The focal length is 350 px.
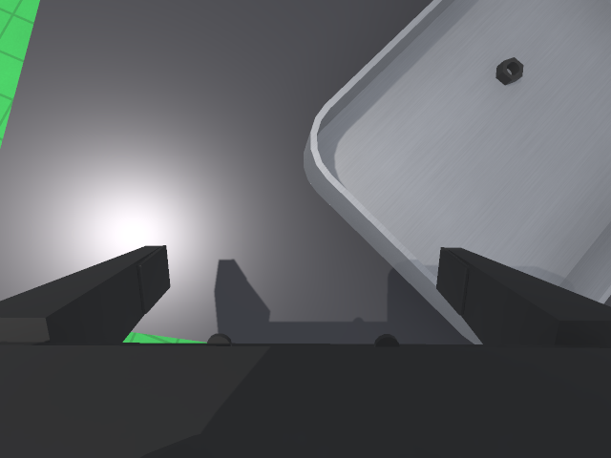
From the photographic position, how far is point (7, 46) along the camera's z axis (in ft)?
0.63

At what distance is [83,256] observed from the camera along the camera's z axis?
184 millimetres

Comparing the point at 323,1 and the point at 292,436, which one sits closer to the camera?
the point at 292,436

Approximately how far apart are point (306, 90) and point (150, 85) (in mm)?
88

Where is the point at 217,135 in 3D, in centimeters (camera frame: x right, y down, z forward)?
(-4.9, -5.3, 19.8)

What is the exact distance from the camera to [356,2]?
21.5 cm

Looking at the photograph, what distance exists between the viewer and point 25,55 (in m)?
0.19

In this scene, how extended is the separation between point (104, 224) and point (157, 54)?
3.90 inches

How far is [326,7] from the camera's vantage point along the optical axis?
0.21 metres

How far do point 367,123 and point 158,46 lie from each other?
126mm

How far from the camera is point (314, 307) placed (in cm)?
19.4

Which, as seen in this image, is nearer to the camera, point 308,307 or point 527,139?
point 308,307

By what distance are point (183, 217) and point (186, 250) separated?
1.8 centimetres

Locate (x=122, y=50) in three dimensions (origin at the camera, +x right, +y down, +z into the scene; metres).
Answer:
(-0.102, -0.100, 0.196)

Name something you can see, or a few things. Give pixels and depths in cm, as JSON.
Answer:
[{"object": "tray", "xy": [479, 144], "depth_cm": 21.1}, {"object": "nut", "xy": [514, 69], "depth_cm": 21.6}]

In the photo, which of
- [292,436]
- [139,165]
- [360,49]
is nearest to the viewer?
[292,436]

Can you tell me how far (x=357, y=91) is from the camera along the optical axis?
195 mm

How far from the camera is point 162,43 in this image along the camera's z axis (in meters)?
0.20
